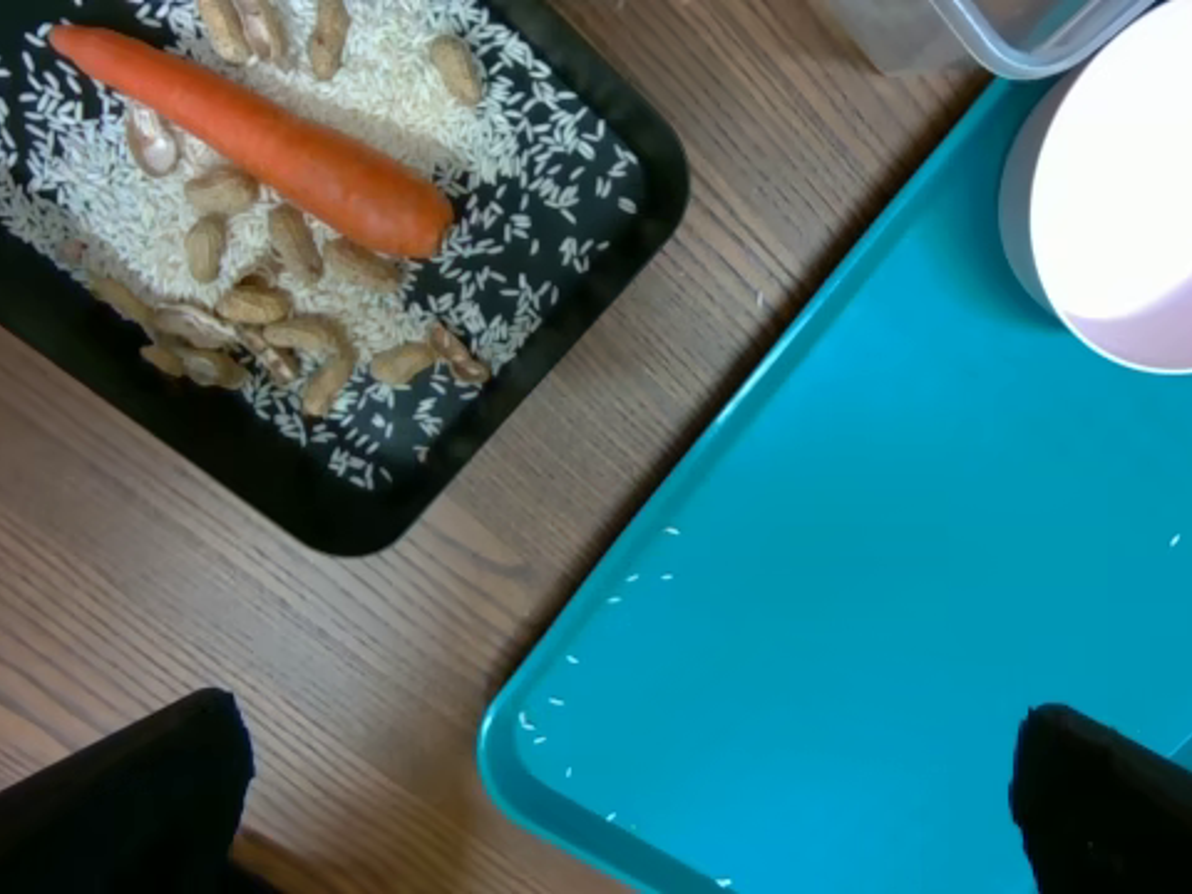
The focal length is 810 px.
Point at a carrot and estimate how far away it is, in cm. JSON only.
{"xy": [368, 197], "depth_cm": 25.8}
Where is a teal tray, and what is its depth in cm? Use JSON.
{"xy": [982, 525], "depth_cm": 33.9}
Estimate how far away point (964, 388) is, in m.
0.320
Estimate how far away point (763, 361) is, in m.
0.301
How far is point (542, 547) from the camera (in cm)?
33.3
